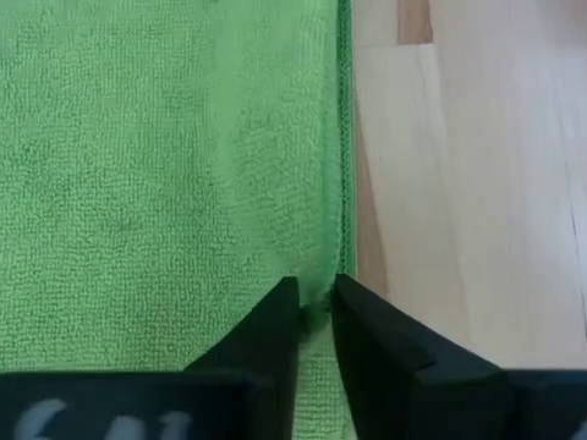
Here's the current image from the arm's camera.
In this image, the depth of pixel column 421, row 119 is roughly 16.4 cm.
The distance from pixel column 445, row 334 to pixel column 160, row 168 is 12.6 cm.
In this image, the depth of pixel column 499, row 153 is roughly 16.5 cm.
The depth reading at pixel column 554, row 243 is 16.3 cm.
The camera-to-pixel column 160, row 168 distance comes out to 15.1 cm.
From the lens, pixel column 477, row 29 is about 17.0 cm away.
